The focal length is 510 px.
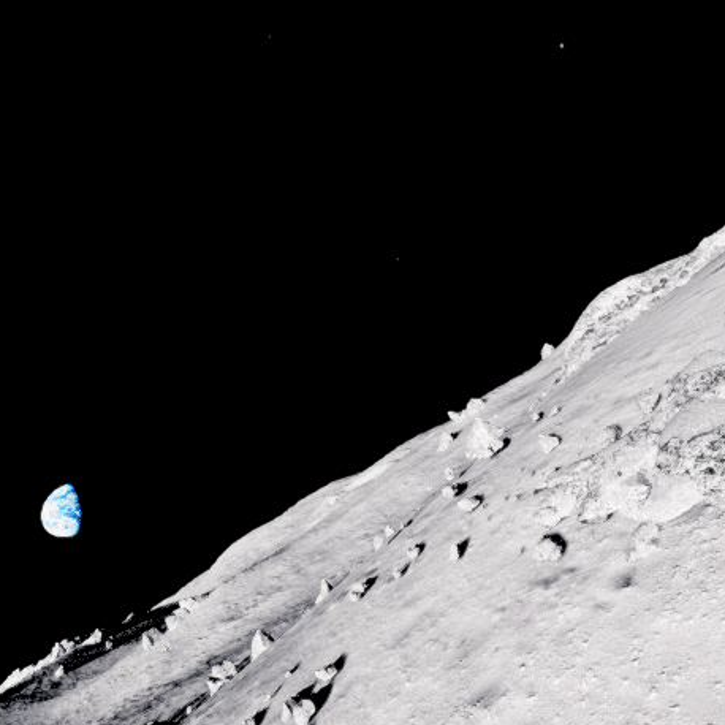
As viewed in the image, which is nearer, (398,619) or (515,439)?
(398,619)

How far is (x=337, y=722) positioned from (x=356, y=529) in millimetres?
65343

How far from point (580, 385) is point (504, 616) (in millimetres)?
8987

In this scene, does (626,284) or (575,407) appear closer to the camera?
(575,407)

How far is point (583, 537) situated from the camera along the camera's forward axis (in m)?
7.71

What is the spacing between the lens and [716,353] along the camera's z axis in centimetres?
899

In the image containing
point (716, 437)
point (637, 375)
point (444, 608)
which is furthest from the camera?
point (637, 375)

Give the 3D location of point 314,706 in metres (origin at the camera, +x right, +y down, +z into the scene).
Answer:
(-0.84, 6.36, 9.27)

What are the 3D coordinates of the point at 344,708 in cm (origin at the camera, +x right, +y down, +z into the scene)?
(-28, 607, 876)

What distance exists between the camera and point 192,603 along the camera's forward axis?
8065 centimetres

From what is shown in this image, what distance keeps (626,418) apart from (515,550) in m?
3.77

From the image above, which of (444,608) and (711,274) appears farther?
(711,274)

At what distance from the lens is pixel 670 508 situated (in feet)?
20.9

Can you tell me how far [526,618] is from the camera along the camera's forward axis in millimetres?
7073

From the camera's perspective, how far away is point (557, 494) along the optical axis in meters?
8.78

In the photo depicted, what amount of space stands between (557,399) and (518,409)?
197 ft

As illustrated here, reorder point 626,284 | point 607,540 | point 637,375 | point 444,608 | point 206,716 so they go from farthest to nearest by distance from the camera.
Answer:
point 626,284 → point 206,716 → point 637,375 → point 444,608 → point 607,540

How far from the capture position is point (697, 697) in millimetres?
4353

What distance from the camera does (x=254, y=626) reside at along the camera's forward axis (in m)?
57.4

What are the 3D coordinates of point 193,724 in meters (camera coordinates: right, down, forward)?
(-5.34, 11.71, 16.64)

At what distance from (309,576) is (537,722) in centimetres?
6339

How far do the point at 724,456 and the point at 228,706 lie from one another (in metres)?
14.0

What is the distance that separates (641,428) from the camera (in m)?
8.58
